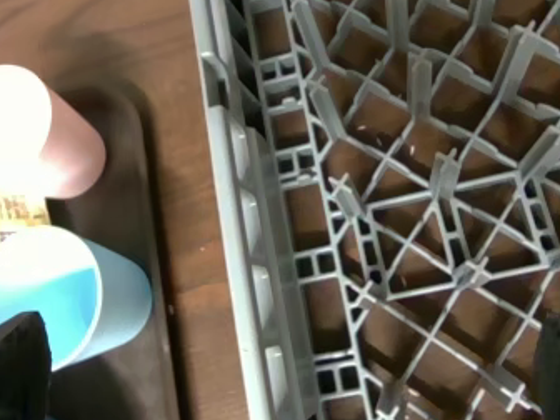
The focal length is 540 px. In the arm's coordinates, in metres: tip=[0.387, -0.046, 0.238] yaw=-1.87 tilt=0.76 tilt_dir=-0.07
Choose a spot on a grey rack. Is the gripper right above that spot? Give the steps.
Grey rack: at (472, 115)
Going straight down, the gripper lands at: (385, 341)
Error right in the picture ≈ 0.060 m
Error up in the picture ≈ 0.135 m
Picture right, in the arm's axes = (cos(yaw), sin(yaw)) = (cos(-1.87), sin(-1.87)) = (-0.295, -0.956)
Picture up, in the arm's axes = (-sin(yaw), cos(yaw)) = (0.956, -0.295)
Move = error right × picture right + error up × picture up = 0.060 × (-0.295, -0.956) + 0.135 × (0.956, -0.295) = (0.111, -0.097) m
Goal = tip + move = (0.387, -0.046) + (0.111, -0.097) = (0.498, -0.143) m
Length of the move = √(0.111² + (-0.097)²) = 0.147 m
Lined up (within 0.02 m)? 0.147 ≥ 0.02, so no
